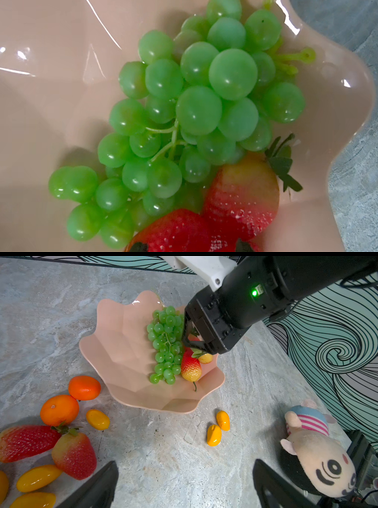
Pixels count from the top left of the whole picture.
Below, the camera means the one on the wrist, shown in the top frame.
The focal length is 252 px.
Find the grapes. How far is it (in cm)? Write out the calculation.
Location: (189, 108)
Opposite edges: (176, 104), (221, 117)
Span in pixels = sqrt((221 - 176)**2 + (117 - 104)**2) = 47 px
True span ~ 1.8 cm
Depth = focal length * true span / span in pixels = 252 * 1.8 / 47 = 9.7 cm
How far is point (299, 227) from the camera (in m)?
0.142
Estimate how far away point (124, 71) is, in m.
0.128
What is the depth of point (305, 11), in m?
0.186
